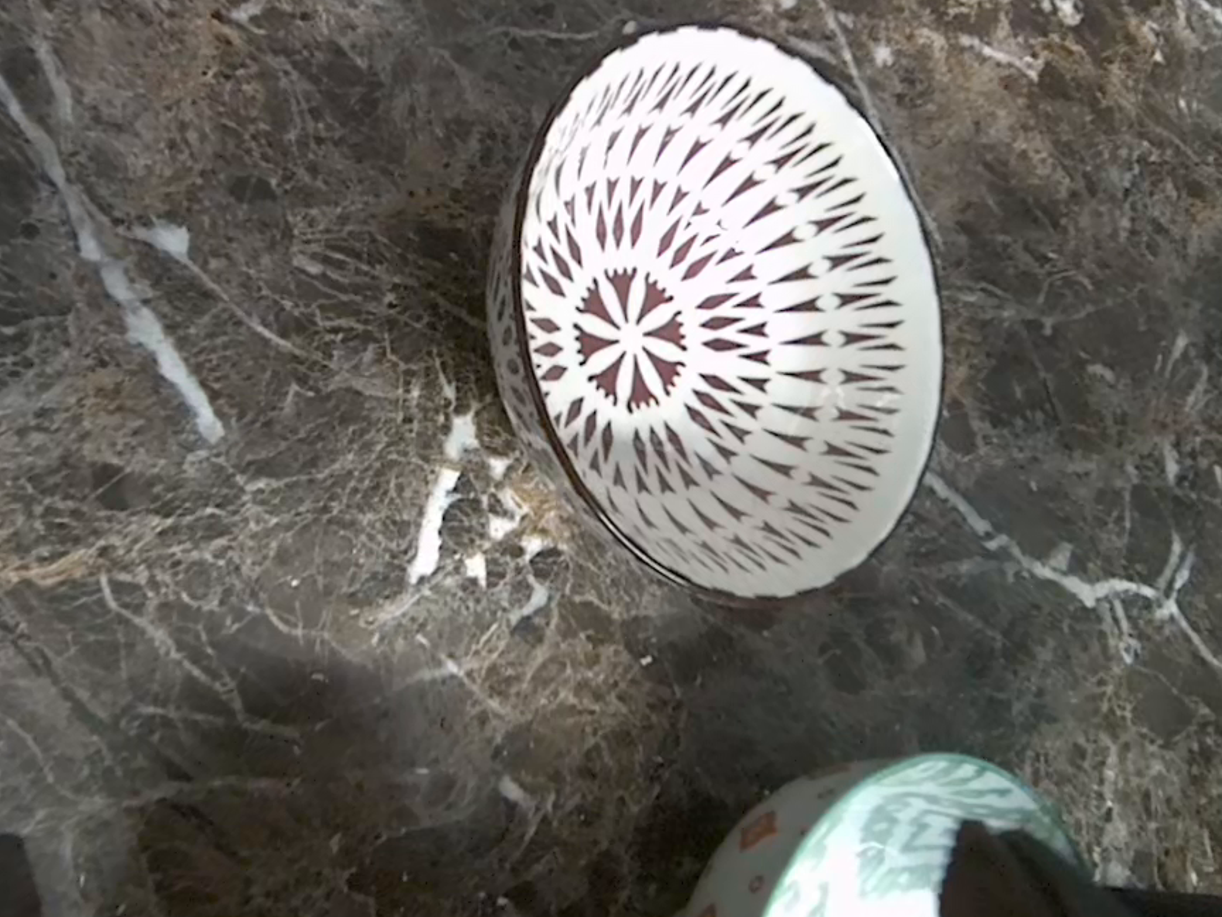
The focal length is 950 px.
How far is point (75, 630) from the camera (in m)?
0.19
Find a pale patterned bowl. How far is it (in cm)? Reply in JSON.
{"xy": [714, 275], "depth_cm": 22.6}
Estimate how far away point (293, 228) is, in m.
0.22
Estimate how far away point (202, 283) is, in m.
0.21
